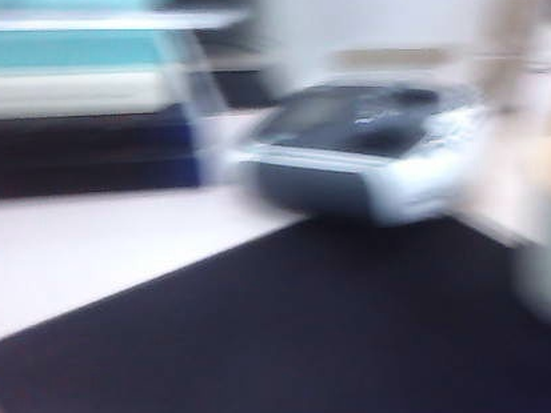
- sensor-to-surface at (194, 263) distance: 0.369 metres.
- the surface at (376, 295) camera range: 0.345 metres.
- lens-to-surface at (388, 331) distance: 0.318 metres.
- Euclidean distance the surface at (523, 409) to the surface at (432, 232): 0.152 metres.
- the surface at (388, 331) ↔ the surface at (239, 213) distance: 0.148 metres.
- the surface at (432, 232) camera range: 0.404 metres.
